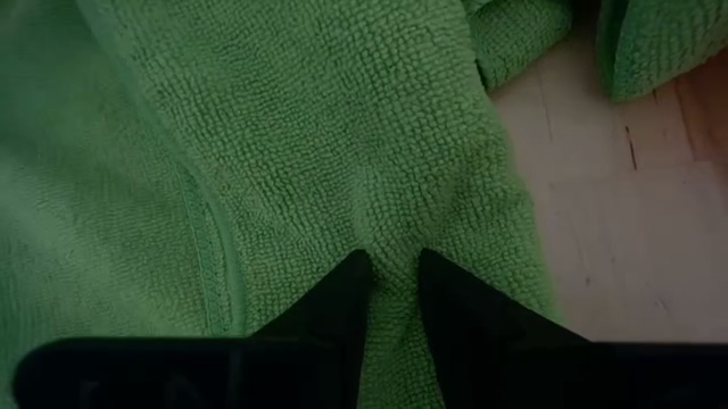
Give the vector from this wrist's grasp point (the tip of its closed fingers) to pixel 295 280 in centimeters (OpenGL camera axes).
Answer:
(-3.1, -0.2, 0.0)

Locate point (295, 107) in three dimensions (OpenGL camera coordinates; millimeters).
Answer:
(-22, 30, -111)

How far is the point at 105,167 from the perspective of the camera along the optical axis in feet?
0.42

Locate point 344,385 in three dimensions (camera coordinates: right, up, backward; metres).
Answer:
(-0.003, -0.026, -0.054)

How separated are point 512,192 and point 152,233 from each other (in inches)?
4.46

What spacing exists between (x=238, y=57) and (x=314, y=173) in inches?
1.68

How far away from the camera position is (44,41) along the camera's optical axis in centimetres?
13.8

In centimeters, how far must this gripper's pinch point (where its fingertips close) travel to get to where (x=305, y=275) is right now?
2.8

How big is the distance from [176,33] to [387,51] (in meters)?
0.07

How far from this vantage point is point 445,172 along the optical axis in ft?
0.32

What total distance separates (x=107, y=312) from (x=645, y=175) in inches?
6.94

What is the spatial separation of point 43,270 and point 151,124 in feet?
0.21

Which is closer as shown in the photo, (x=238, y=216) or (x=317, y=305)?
(x=317, y=305)

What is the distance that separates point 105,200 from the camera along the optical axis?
12.6 centimetres

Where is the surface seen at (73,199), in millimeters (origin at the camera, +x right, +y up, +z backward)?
(-104, 3, -129)

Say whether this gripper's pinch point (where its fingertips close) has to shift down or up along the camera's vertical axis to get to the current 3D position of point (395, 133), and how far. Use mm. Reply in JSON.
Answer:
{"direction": "up", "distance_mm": 39}

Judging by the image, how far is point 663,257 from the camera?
0.11 meters

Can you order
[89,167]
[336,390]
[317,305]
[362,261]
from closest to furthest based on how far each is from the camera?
[336,390] < [317,305] < [362,261] < [89,167]

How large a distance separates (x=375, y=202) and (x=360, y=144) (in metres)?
0.02

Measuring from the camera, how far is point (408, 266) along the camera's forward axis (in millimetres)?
103

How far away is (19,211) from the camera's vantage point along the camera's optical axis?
13.2 centimetres

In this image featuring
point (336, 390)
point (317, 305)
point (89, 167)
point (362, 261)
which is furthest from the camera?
point (89, 167)

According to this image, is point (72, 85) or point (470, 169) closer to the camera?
point (470, 169)

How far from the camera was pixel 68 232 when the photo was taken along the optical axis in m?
0.13

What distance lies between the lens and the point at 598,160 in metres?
0.11

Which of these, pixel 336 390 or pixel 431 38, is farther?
pixel 431 38

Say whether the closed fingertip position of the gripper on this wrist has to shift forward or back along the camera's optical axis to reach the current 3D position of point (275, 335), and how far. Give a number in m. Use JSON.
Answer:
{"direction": "back", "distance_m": 0.051}
